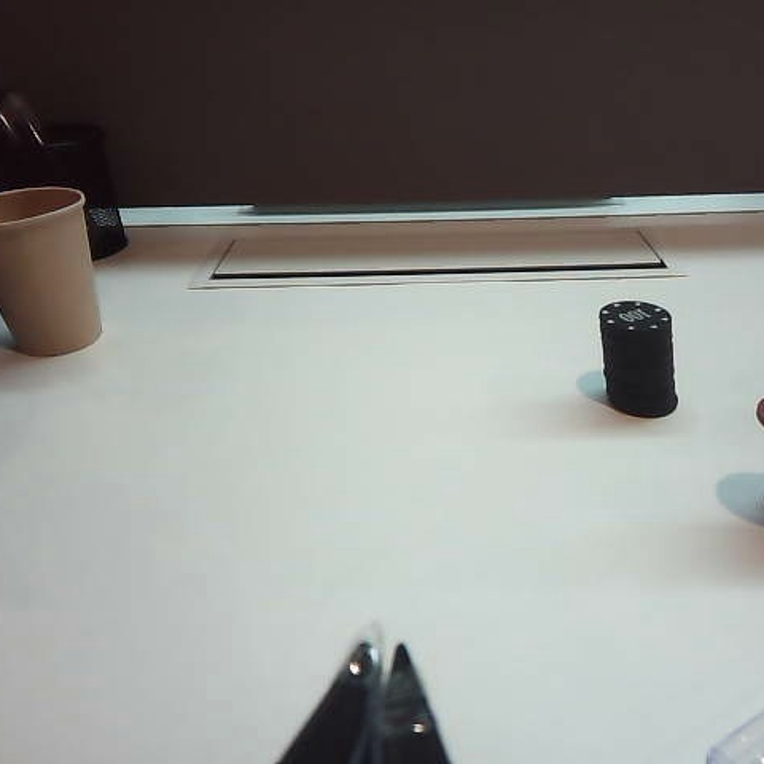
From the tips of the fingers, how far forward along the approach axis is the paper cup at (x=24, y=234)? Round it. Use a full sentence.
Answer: Depth-wise, along the approach, the paper cup at (x=24, y=234) lies in front of the fingers by 36 cm.
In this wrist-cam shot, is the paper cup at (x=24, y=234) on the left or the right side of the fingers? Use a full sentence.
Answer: To bring the tool in line with the paper cup at (x=24, y=234), nudge it left.
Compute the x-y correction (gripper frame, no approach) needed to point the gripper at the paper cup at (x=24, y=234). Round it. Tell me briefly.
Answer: It's 25 cm left and 5 cm down.
